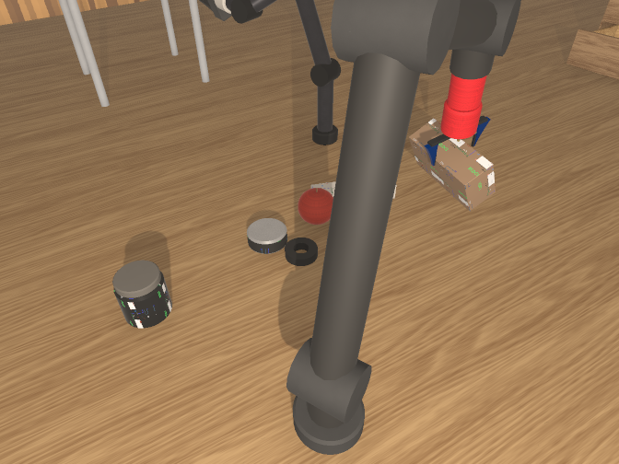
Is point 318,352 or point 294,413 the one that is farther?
point 294,413

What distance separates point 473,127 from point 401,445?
499mm

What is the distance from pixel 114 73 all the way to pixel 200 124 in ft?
2.19

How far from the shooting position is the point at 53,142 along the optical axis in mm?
1324

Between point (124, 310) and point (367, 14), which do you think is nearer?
point (367, 14)

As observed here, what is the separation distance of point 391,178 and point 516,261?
1.907 feet

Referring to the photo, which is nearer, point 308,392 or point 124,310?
point 308,392

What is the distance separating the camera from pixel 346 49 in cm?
38.5

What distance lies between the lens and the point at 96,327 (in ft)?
2.55

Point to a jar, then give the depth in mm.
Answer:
[142,294], 723 mm

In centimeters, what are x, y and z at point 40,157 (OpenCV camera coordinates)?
(-78.4, -21.7, 125.1)

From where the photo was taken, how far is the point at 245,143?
129.2 cm

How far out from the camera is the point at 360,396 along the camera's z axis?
0.58 metres

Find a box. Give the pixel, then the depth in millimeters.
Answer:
[455, 167], 780 millimeters

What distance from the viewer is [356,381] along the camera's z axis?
1.749ft

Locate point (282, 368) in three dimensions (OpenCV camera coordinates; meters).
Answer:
(-0.044, 0.220, 0.713)

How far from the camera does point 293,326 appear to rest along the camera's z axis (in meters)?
0.78

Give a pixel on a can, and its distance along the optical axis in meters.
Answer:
(267, 236), 0.913 meters

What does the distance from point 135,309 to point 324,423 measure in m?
0.37

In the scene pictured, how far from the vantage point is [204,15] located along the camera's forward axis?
2431 mm
